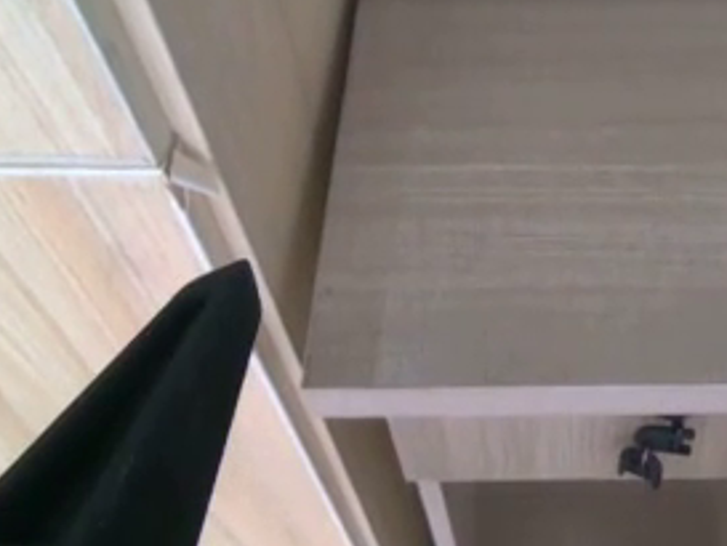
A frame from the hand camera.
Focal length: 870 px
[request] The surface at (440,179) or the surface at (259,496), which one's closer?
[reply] The surface at (440,179) is nearer the lens.
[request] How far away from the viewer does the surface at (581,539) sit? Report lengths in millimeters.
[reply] 912mm, roughly.
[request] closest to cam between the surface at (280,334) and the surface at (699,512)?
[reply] It looks like the surface at (280,334) is nearer.
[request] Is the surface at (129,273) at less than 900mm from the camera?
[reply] yes
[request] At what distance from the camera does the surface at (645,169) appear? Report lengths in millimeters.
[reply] About 452mm from the camera.
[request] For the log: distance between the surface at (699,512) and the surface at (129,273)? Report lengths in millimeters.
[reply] The distance is about 728mm.
